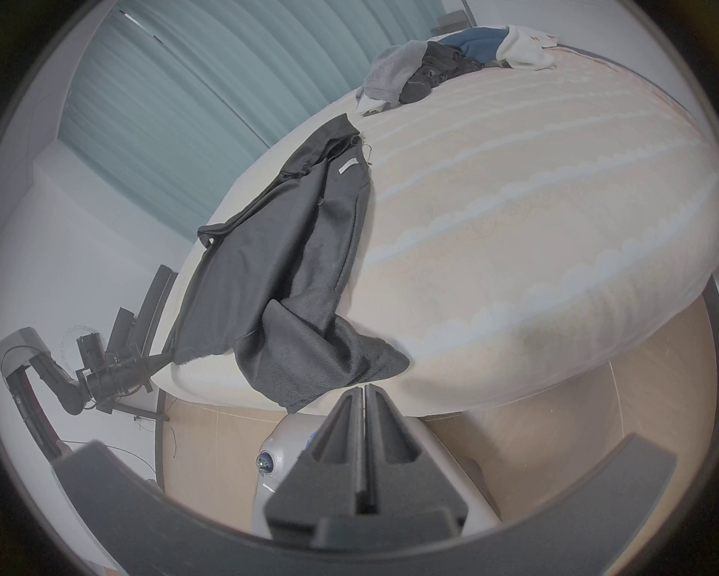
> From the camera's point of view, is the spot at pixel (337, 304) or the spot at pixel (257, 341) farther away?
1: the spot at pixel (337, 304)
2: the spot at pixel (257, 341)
2: the spot at pixel (257, 341)
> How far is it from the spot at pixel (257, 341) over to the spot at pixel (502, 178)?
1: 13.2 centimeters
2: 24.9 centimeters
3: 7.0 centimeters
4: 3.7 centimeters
2: 24.9 centimeters
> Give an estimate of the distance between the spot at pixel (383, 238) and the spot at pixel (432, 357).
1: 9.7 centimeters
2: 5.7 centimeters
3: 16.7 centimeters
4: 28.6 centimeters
1: 9.7 centimeters
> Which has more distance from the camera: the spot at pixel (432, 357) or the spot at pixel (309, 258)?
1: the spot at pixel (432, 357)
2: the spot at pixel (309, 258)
2: the spot at pixel (309, 258)
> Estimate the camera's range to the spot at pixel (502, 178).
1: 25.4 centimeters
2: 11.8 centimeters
2: 11.8 centimeters
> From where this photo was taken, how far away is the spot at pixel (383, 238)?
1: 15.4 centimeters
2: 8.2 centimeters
1: 15.4 centimeters
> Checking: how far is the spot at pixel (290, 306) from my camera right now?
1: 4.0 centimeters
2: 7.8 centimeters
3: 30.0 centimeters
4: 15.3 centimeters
4: 15.3 centimeters
